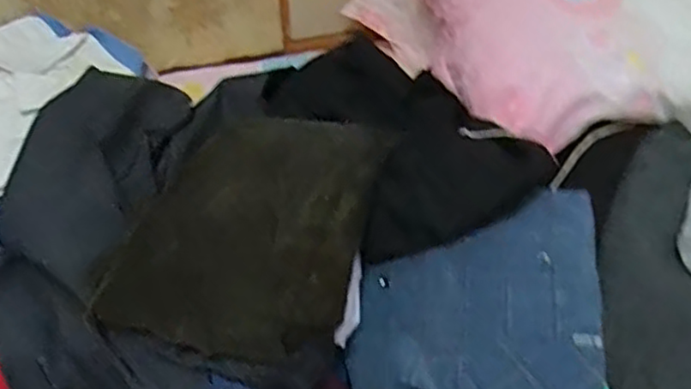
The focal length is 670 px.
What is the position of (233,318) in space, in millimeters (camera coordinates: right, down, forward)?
(-98, 108, 586)

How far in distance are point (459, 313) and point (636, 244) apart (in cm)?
18.1

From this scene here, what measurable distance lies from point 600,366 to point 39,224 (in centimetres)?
55.9

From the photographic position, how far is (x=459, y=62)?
0.758m

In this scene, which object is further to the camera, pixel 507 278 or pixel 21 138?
pixel 21 138

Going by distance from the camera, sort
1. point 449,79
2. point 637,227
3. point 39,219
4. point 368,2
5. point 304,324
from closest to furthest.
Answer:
point 304,324 < point 637,227 < point 39,219 < point 449,79 < point 368,2

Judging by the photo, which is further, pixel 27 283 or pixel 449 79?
pixel 449 79

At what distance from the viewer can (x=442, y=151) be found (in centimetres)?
68.6

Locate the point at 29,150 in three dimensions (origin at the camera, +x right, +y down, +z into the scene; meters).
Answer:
(-0.347, -0.048, 0.736)

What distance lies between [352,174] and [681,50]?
35.9cm

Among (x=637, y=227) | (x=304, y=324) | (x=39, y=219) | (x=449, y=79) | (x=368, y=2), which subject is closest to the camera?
(x=304, y=324)

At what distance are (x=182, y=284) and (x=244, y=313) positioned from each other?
0.076 m

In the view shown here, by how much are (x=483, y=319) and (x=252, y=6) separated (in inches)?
26.99

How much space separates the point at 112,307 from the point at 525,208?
0.399 m

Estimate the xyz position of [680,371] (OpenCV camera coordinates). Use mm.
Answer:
(287, 152, 576)

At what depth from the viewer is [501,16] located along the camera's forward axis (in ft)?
2.359

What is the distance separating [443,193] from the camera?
0.662 metres

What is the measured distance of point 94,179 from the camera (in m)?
0.711

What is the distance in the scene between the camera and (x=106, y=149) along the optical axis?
2.432 feet

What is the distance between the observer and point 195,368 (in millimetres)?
602

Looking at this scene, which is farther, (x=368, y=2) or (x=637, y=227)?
(x=368, y=2)

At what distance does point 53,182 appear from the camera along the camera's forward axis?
71.3cm

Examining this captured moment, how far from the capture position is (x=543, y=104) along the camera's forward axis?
2.259 feet
